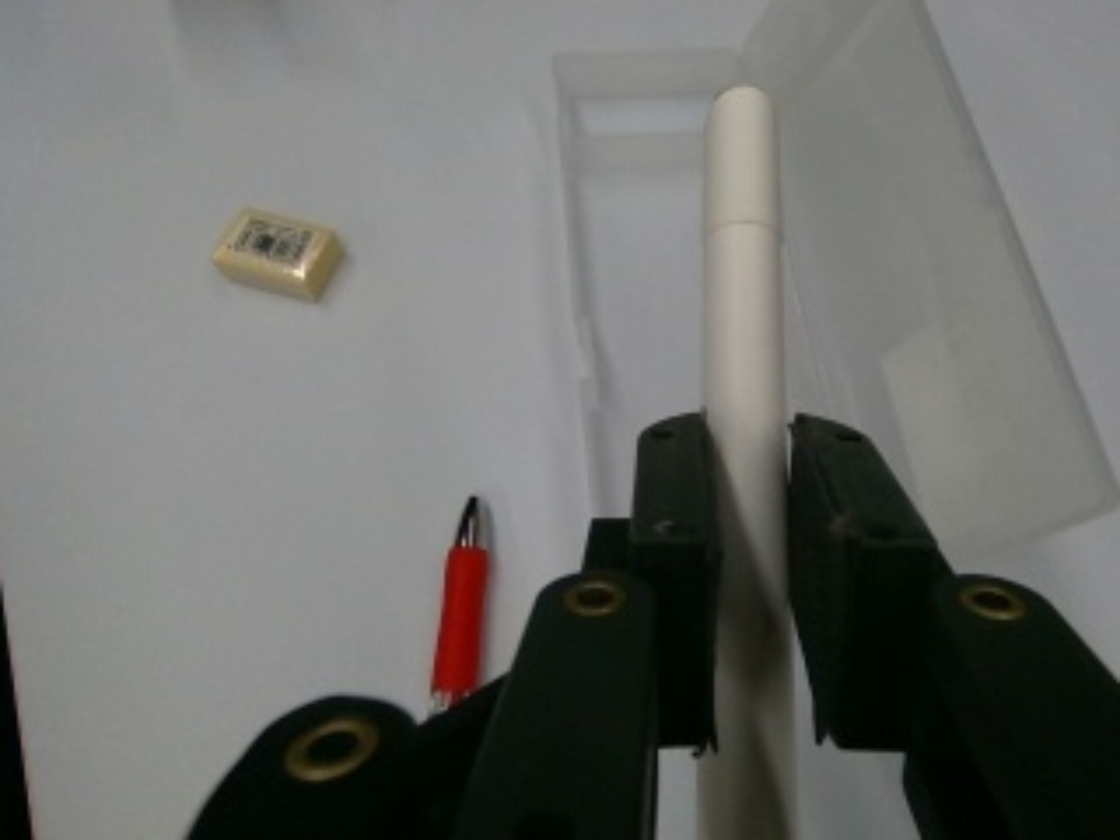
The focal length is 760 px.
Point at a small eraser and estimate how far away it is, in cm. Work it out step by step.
Position in the image: (278, 253)
Endpoints: (222, 239), (334, 267)
Size in the image = √((334 − 222)² + (267 − 239)²) = 115 px
Physical size ≈ 3.6 cm
Depth = focal length × physical size ÷ size in the image = 760 × 3.6 ÷ 115 = 23.8 cm
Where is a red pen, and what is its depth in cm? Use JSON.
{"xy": [456, 638], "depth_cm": 20.0}
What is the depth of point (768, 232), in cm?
10.3
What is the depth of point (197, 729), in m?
0.195
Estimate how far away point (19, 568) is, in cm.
21.0
